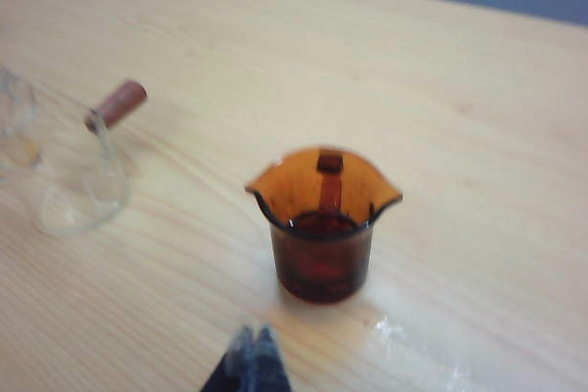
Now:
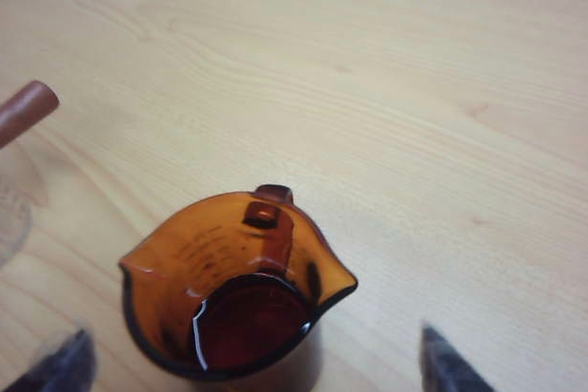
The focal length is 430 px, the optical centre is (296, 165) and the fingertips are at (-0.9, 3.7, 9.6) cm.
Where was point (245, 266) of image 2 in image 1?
[314, 203]
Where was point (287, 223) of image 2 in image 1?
[348, 167]
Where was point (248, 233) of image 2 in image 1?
[318, 178]
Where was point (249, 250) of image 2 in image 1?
[318, 190]
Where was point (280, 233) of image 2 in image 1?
[341, 177]
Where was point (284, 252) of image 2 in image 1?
[341, 191]
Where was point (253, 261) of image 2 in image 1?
[319, 199]
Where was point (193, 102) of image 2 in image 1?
[241, 101]
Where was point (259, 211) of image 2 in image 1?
[327, 159]
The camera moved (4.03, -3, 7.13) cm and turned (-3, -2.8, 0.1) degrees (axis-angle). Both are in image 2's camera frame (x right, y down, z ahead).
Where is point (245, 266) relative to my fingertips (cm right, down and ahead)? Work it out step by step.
Same point in image 1: (314, 203)
Lens distortion: small
Without the rotation = (314, 203) rotated by (3, 2.8, -0.1) degrees = (335, 180)
Shift in x = 335 - 245 = 90 px
Pixels from centre = 335 - 296 = 39 px
Depth = (focal length × move right - pixels from centre × move ahead) / shift = (430 × 4.03 - 39 × 7.13) / 90 = (1732.9 - 278.07) / 90 = 1454.83 / 90 = 16.2 cm
Right of the camera = (x - centre x) × depth / focal length = (245 - 296) × 16.2 / 430 = -1.9 cm
Down from the camera = (y - centre y) × depth / focal length = (266 - 165) × 16.2 / 430 = 3.8 cm
Offset = (right, down, depth) - fingertips = (-1.9, 3.8, 16.2) - (-0.9, 3.7, 9.6) = (-1.0, 0.1, 6.6) cm
Between the fingers? no
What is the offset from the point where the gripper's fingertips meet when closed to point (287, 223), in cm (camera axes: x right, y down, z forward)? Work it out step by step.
Same point in image 1: (348, 167)
Lens distortion: small
Without the rotation = (348, 167) rotated by (3, 2.8, -0.1) degrees = (370, 144)
Shift in x = 370 - 287 = 83 px
Pixels from centre = 370 - 296 = 74 px
Depth = (focal length × move right - pixels from centre × move ahead) / shift = (430 × 4.03 - 74 × 7.13) / 83 = (1732.9 - 527.62) / 83 = 1205.28 / 83 = 14.5 cm
Right of the camera = (x - centre x) × depth / focal length = (287 - 296) × 14.5 / 430 = -0.3 cm
Down from the camera = (y - centre y) × depth / focal length = (223 - 165) × 14.5 / 430 = 2.0 cm
Offset = (right, down, depth) - fingertips = (-0.3, 2.0, 14.5) - (-0.9, 3.7, 9.6) = (0.6, -1.7, 4.9) cm
Between the fingers? no
